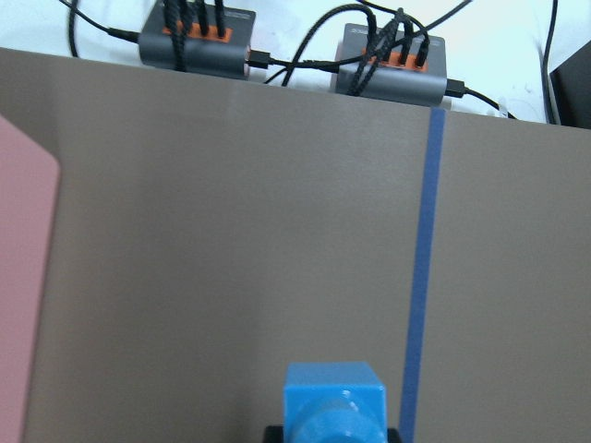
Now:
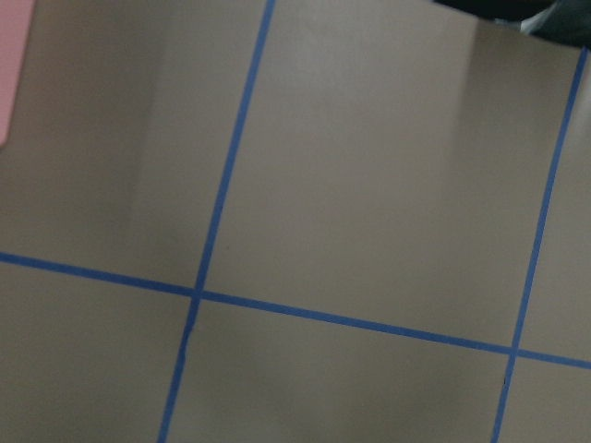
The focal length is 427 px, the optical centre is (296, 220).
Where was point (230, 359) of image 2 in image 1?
out of view
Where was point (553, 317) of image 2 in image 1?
out of view
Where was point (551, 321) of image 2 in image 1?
out of view
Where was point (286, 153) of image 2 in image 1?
out of view
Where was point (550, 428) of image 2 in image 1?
out of view
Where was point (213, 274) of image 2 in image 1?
out of view
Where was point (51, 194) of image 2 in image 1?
out of view
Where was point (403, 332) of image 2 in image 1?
out of view
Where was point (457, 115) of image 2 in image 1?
out of view
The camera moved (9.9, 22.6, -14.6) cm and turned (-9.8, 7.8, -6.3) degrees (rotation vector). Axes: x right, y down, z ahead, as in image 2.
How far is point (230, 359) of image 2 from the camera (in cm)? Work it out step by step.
In image 1: out of view, so can't triangulate
Depth by eye ~ 45.6 cm
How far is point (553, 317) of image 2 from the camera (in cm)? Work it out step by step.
In image 1: out of view, so can't triangulate
Depth by eye ~ 52.0 cm
